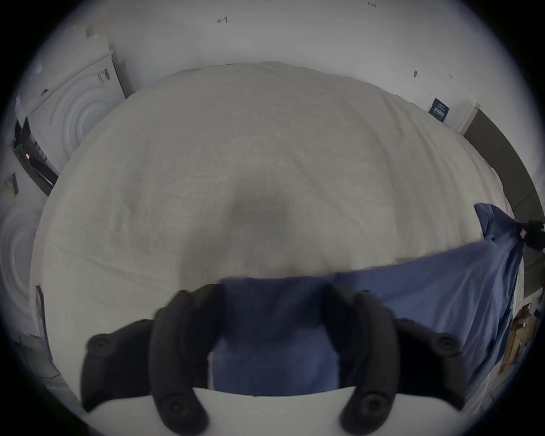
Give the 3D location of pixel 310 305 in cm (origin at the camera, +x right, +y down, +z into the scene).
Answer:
(2.6, 5.9, 9.8)

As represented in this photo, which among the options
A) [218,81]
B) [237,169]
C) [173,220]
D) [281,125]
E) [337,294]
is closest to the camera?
[337,294]

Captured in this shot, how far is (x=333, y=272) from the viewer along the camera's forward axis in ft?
0.36

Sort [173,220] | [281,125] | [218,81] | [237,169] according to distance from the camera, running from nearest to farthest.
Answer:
1. [173,220]
2. [237,169]
3. [281,125]
4. [218,81]

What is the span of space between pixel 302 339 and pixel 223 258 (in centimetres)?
8.2

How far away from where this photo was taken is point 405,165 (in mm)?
172

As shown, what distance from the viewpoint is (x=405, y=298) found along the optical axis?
0.09 metres

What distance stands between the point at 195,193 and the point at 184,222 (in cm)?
3.1

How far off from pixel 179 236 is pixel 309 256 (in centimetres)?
10.4

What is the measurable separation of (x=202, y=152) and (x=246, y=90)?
210 mm

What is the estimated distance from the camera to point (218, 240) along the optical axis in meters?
0.12

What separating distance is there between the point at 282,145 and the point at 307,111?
10.7 centimetres

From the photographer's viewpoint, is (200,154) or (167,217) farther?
(200,154)

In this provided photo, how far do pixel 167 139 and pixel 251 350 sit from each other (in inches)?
10.24

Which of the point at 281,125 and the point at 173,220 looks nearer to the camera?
the point at 173,220

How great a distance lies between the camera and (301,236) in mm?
121

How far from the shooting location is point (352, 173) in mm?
153

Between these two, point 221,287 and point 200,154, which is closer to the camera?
point 221,287

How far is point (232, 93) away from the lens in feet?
0.82

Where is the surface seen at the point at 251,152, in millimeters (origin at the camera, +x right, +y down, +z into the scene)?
(-22, -70, 161)

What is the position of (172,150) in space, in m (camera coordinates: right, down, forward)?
(-0.126, -0.087, 0.167)

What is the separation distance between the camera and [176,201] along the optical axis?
0.437ft

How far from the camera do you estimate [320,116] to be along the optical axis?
8.24 inches
